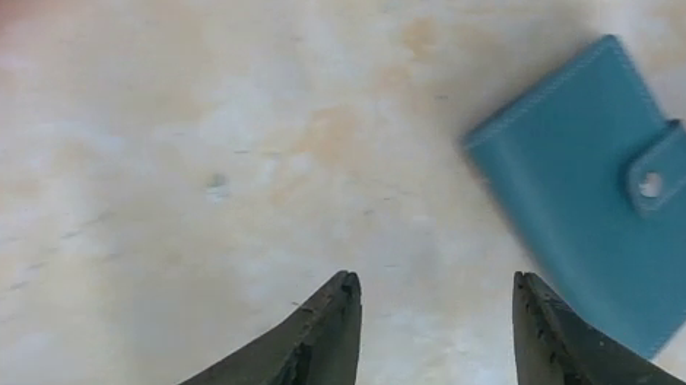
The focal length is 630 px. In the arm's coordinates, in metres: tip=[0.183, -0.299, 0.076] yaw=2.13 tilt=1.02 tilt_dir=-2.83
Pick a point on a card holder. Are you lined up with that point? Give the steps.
Card holder: pixel (590, 164)
Where the gripper would land if lowered straight down: (362, 284)
Gap right in the picture ≈ 0.075 m
Gap up in the picture ≈ 0.043 m
Picture right, in the arm's axes = (cos(yaw), sin(yaw)) = (cos(2.13), sin(2.13)) = (-0.531, 0.848)
Picture up, in the arm's axes = (-sin(yaw), cos(yaw)) = (-0.848, -0.531)
Move = gap right × picture right + gap up × picture up = 0.075 × (-0.531, 0.848) + 0.043 × (-0.848, -0.531) = (-0.076, 0.041) m
Goal = tip + move = (0.183, -0.299) + (-0.076, 0.041) = (0.107, -0.258) m
Length of the move = √((-0.076)² + 0.041²) = 0.086 m
Lined up (within 0.02 m)? 0.086 ≥ 0.02, so no
